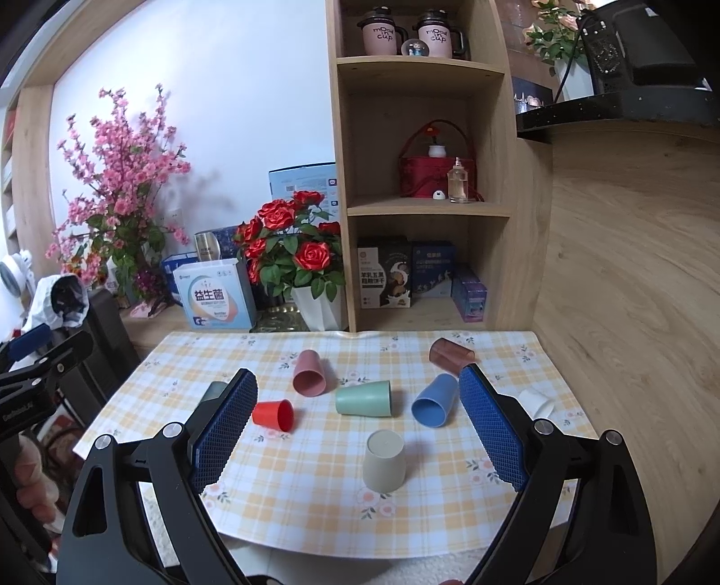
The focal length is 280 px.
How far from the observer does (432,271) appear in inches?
38.24

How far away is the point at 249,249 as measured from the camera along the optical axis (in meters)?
0.628

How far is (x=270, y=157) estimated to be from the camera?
0.911 meters

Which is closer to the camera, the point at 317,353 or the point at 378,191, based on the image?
the point at 317,353

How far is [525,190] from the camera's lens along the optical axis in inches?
22.07

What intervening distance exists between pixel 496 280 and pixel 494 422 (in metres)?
0.742

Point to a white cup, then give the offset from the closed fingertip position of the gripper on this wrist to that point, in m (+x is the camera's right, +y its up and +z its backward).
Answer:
(537,402), offset (0.350, -0.162, -0.297)

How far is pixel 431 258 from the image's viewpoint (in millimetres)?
950

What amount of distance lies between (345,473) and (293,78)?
1.178m

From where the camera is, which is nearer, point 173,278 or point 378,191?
point 378,191

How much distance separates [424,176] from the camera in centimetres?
76.1

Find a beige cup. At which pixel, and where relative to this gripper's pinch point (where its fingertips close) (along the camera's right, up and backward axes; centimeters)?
(384,460), offset (3.8, -18.3, -20.3)

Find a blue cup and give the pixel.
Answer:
(434, 401)

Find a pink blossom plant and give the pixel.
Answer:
(122, 189)

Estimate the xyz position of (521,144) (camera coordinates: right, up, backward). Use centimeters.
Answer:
(40.6, 37.7, -51.1)

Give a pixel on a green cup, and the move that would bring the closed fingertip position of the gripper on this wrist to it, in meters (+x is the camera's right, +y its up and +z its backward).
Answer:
[363,398], offset (0.015, -0.149, -0.366)

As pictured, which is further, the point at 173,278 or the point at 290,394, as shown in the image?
the point at 173,278

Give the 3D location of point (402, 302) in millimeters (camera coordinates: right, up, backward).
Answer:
(162, -11, -954)

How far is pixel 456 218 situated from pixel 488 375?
23.46 inches

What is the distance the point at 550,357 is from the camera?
607mm

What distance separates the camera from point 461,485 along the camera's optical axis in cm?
35.6

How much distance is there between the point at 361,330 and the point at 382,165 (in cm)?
56.6

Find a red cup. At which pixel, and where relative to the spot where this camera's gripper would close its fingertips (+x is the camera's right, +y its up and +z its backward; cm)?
(273,415), offset (-15.0, -17.6, -33.3)
